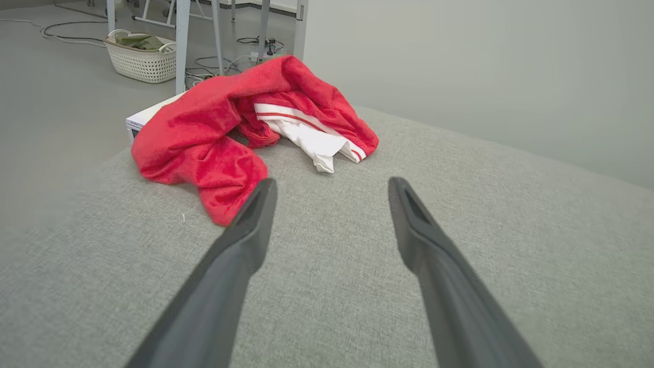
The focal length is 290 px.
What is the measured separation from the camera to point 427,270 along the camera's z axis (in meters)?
0.075

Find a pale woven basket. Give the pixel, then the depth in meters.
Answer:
(143, 69), 1.138 meters

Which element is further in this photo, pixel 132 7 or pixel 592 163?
pixel 132 7

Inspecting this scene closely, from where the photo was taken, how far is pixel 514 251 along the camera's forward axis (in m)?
0.260

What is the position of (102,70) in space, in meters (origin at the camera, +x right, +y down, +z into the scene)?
(-1.088, -0.547, 1.287)

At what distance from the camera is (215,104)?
26.3cm

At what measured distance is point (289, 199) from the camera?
272 millimetres

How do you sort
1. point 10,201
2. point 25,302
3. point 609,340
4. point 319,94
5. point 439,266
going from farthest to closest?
point 10,201 → point 319,94 → point 609,340 → point 25,302 → point 439,266

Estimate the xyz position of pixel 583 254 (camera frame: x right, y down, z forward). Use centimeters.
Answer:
(24.4, 6.8, 26.9)

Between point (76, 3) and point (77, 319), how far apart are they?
3.085 m

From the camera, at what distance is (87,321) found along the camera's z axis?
0.585ft

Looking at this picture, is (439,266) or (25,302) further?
(25,302)

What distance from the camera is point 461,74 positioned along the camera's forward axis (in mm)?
612

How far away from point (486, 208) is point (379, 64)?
0.483 metres

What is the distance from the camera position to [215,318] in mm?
62

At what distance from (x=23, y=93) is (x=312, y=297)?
5.127ft

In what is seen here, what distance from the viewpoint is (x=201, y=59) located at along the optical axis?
4.950ft

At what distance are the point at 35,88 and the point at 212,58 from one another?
79.7 centimetres
